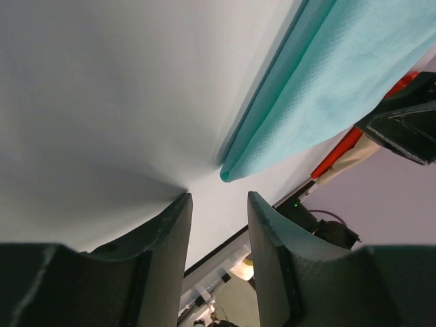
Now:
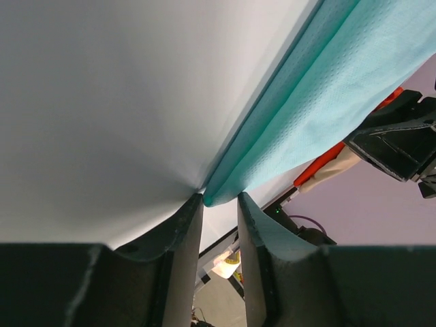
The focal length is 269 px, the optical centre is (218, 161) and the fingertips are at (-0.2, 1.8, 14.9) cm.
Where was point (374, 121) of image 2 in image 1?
[390, 105]
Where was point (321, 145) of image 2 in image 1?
[337, 122]
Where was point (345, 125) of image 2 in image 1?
[361, 101]
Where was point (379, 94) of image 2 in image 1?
[395, 67]
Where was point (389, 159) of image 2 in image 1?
[410, 143]
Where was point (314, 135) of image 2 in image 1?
[328, 111]
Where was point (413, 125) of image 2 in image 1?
[434, 106]
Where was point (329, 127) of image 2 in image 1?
[344, 103]
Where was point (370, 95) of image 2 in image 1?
[386, 68]
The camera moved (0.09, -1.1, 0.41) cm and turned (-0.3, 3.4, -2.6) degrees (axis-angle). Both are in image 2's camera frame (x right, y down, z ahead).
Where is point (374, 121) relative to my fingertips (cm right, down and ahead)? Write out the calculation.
Match in image 1: (390, 105)
Lens distortion: small
With the camera's turn undone = (390, 105) rotated by (0.3, -3.4, 2.6) degrees = (371, 113)
Parallax in y = 113 - 121 = -8 px, too small to triangulate
Estimated depth ~ 30.5 cm
Right of the camera ~ 17.9 cm
Down from the camera ~ -4.5 cm
Offset = (right, down, depth) - fingertips = (17.9, -4.5, 30.5) - (-0.2, 1.8, 14.9) = (18.1, -6.3, 15.6) cm
Would the fingertips close on that exact spot? no
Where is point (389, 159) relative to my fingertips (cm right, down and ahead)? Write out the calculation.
Match in image 1: (410, 143)
Lens distortion: small
With the camera's turn undone = (410, 143) rotated by (0.3, -3.4, 2.6) degrees = (388, 150)
Parallax in y = 150 - 159 = -9 px, too small to triangulate
Estimated depth ~ 30.0 cm
Right of the camera ~ 19.4 cm
Down from the camera ~ -0.1 cm
Offset = (right, down, depth) - fingertips = (19.4, -0.1, 30.0) - (-0.2, 1.8, 14.9) = (19.6, -1.9, 15.1) cm
Would the fingertips close on that exact spot? no
